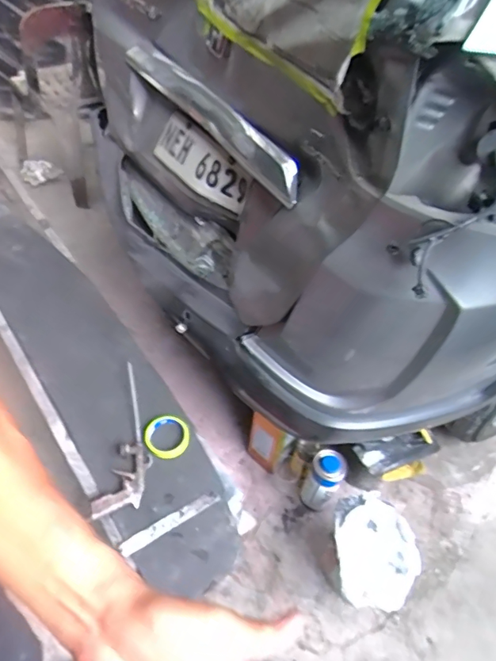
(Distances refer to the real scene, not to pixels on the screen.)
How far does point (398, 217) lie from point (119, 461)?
2.336 ft

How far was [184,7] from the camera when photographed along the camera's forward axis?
109.2cm

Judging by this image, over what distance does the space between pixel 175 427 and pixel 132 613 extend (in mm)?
735

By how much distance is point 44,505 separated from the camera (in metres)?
0.322

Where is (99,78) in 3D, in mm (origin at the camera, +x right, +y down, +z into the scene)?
(-548, -928, 1753)

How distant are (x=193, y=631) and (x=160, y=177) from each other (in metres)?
1.194

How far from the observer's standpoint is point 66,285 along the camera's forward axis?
1289 millimetres

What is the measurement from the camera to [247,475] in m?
1.335

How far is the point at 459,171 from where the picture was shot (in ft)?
2.313

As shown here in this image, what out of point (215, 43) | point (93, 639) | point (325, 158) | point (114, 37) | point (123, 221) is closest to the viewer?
point (93, 639)

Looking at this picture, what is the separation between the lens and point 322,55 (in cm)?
71.0

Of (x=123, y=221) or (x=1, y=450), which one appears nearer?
(x=1, y=450)

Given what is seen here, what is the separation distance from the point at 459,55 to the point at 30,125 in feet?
6.403

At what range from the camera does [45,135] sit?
198.1 cm

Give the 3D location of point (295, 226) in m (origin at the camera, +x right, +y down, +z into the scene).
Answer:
(0.090, -0.199, 0.909)

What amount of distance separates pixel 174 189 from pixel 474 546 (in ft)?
4.060

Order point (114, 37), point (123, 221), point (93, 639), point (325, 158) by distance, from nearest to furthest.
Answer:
point (93, 639)
point (325, 158)
point (123, 221)
point (114, 37)

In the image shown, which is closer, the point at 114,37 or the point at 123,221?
the point at 123,221

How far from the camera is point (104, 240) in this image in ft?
6.248

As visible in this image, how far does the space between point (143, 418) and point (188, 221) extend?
0.547 m

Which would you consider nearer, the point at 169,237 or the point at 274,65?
the point at 274,65

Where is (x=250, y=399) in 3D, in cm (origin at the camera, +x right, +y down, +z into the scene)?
(0.6, 15.6, 107.0)

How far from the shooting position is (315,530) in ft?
4.089
